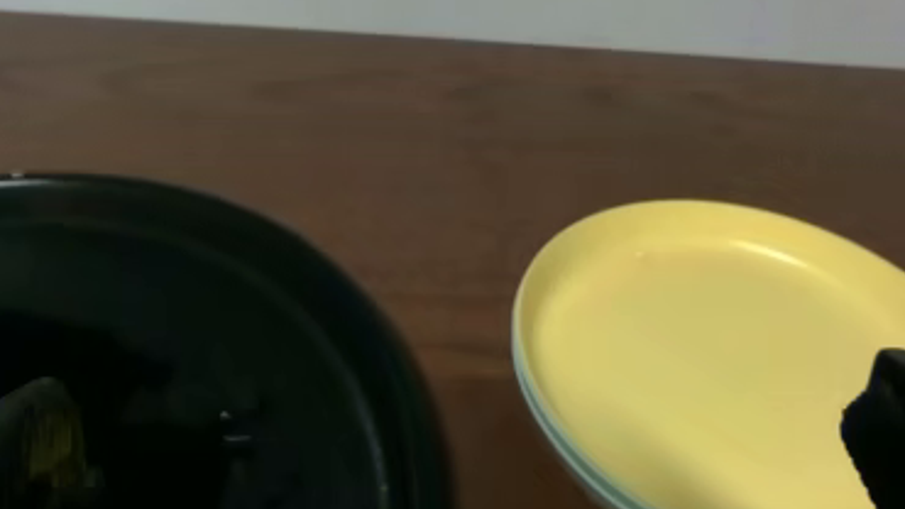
Is the separation between the yellow plate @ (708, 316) and the tool tip below 0.5 m? (Y/N) Answer: Y
